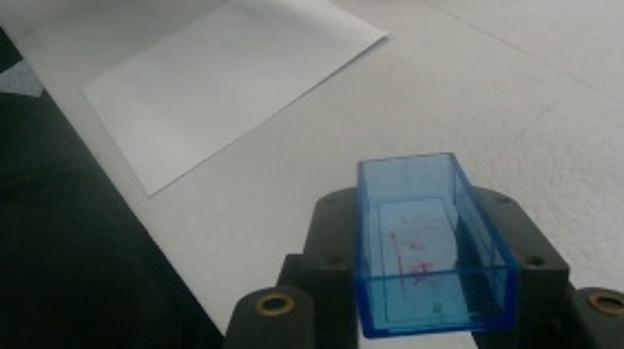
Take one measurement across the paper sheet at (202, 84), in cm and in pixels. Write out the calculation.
Physical size ≈ 15.0 cm
Endpoints: (115, 143), (329, 1)
Size in pixels = √((329 - 115)² + (143 - 1)²) = 257 px
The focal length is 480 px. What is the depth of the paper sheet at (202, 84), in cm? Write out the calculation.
Depth = focal length · physical size / size in pixels = 480 · 15.0 / 257 = 28.0 cm
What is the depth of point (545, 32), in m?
0.26
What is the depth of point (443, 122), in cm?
23.2
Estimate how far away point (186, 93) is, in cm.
27.0
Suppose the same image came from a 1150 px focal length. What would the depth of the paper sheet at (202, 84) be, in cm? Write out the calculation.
Depth = focal length · physical size / size in pixels = 1150 · 15.0 / 257 = 67.1 cm
